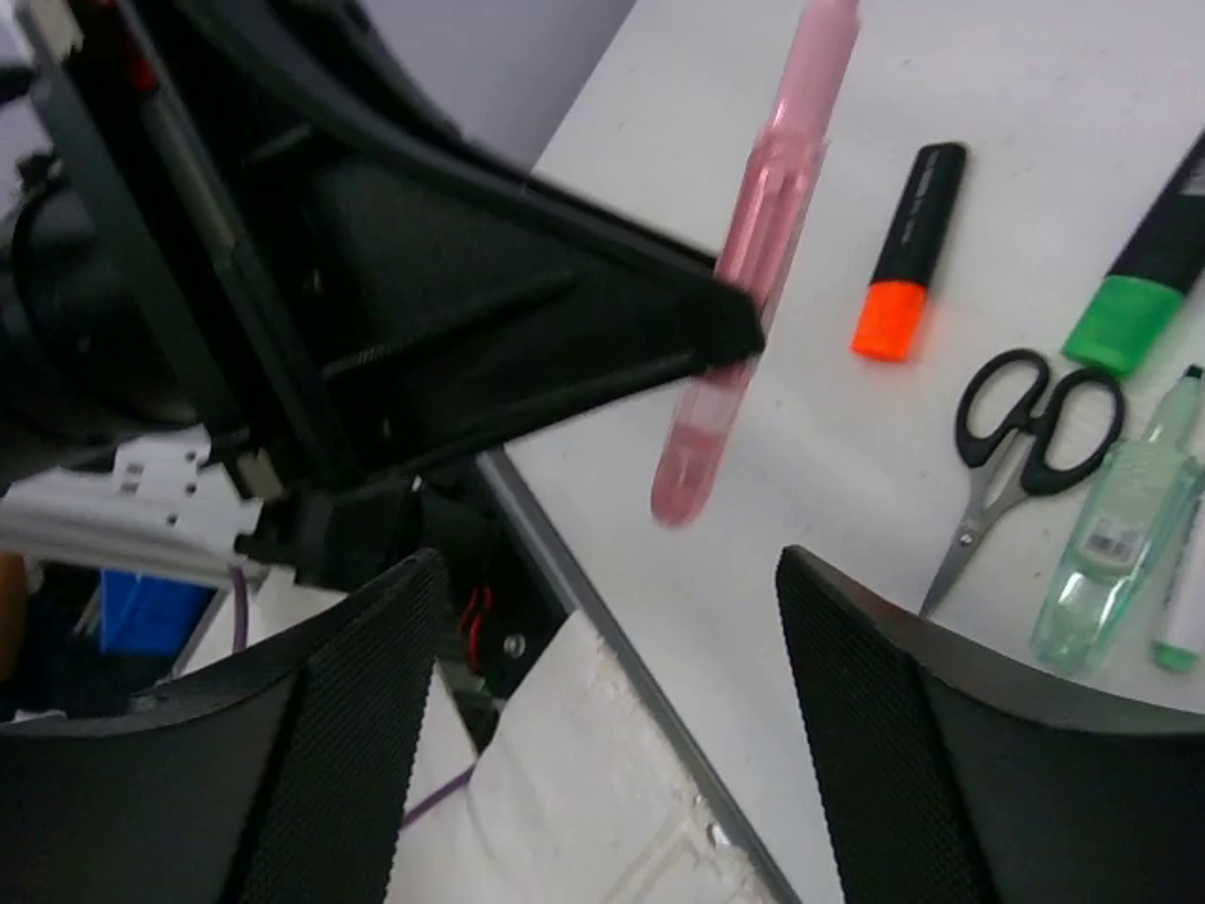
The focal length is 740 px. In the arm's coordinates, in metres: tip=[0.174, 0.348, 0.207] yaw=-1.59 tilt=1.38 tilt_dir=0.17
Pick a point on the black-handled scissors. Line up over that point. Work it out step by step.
Black-handled scissors: pixel (1036, 479)
Going straight down, the gripper lands at: (975, 665)
Gap right in the image ≈ 0.037 m
Gap up in the image ≈ 0.064 m
Image right, in the arm's axes = (cos(yaw), sin(yaw)) = (cos(-1.59), sin(-1.59)) = (-0.019, -1.000)
Image up, in the arm's axes = (-sin(yaw), cos(yaw)) = (1.000, -0.019)
Move = gap right * image right + gap up * image up = 0.037 * (-0.019, -1.000) + 0.064 * (1.000, -0.019) = (0.063, -0.038) m
New position = tip + move = (0.174, 0.348) + (0.063, -0.038) = (0.237, 0.310) m
Length of the move = sqrt(0.063^2 + (-0.038)^2) = 0.074 m
Lined up before the move (within 0.02 m)? 0.074 >= 0.02, so no
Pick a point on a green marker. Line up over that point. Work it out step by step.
Green marker: pixel (1143, 290)
Going straight down, the gripper lands at: (975, 665)
Gap right in the image ≈ 0.088 m
Gap up in the image ≈ 0.119 m
Image right, in the arm's axes = (cos(yaw), sin(yaw)) = (cos(-1.59), sin(-1.59)) = (-0.019, -1.000)
Image up, in the arm's axes = (-sin(yaw), cos(yaw)) = (1.000, -0.019)
Move = gap right * image right + gap up * image up = 0.088 * (-0.019, -1.000) + 0.119 * (1.000, -0.019) = (0.117, -0.090) m
New position = tip + move = (0.174, 0.348) + (0.117, -0.090) = (0.291, 0.258) m
Length of the move = sqrt(0.117^2 + (-0.090)^2) = 0.148 m
Lined up before the move (within 0.02 m)? 0.148 >= 0.02, so no
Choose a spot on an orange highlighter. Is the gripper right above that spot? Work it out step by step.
Orange highlighter: pixel (910, 255)
Going straight down, the gripper lands at: (975, 665)
Gap right in the image ≈ 0.013 m, ignoring height (the point only appears left of the landing spot because of the viewpoint)
Gap up in the image ≈ 0.176 m
Image right, in the arm's axes = (cos(yaw), sin(yaw)) = (cos(-1.59), sin(-1.59)) = (-0.019, -1.000)
Image up, in the arm's axes = (-sin(yaw), cos(yaw)) = (1.000, -0.019)
Move = gap right * image right + gap up * image up = 0.013 * (-0.019, -1.000) + 0.176 * (1.000, -0.019) = (0.176, -0.016) m
New position = tip + move = (0.174, 0.348) + (0.176, -0.016) = (0.350, 0.332) m
Length of the move = sqrt(0.176^2 + (-0.016)^2) = 0.177 m
Lined up (within 0.02 m)? 0.177 >= 0.02, so no
